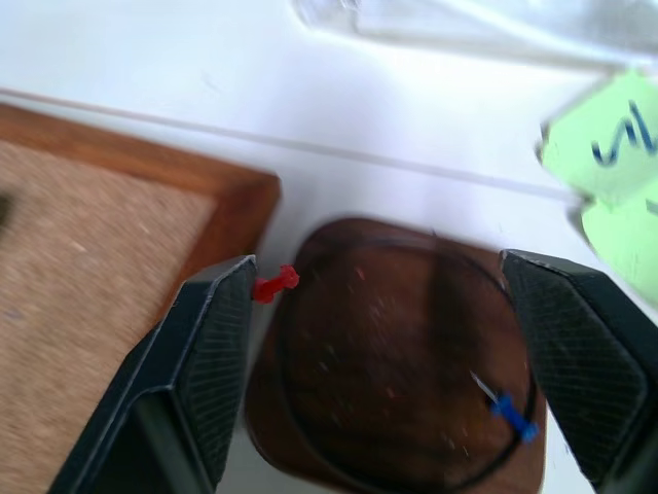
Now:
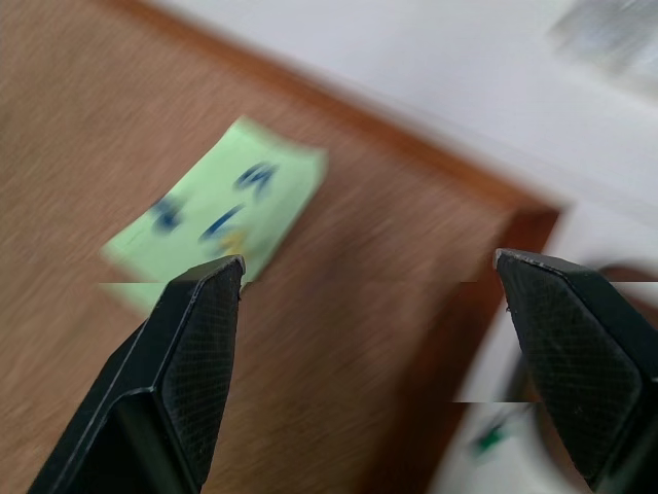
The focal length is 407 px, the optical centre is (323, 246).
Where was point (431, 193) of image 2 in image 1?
[140, 186]
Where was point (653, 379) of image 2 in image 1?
on the gripper
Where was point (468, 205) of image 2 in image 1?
[179, 188]
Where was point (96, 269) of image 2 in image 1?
out of view
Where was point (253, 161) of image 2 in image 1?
out of view
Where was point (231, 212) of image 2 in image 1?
out of view
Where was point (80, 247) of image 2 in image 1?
out of view
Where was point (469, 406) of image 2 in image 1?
hidden
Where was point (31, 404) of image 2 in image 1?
out of view
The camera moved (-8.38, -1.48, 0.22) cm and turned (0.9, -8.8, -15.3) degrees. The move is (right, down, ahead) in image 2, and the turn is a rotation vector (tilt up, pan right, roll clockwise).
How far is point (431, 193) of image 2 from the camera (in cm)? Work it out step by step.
Same point in image 1: (140, 186)
Lens distortion: small
Without the rotation = (140, 186) rotated by (-0.9, 8.8, 15.3) degrees = (230, 160)
Shift in x = 230 - 431 = -201 px
Pixels from centre = 230 - 323 = -93 px
Depth = (focal length * move right - pixels from centre * move ahead) / shift = (407 * (-8.38) - (-93) * 0.22) / (-201) = (-3410.66 - (-20.46)) / (-201) = -3390.2 / (-201) = 16.9 cm
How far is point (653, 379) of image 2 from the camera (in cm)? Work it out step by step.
Same point in image 1: it moves with the camera, so can't triangulate
Estimated depth: about 5.5 cm
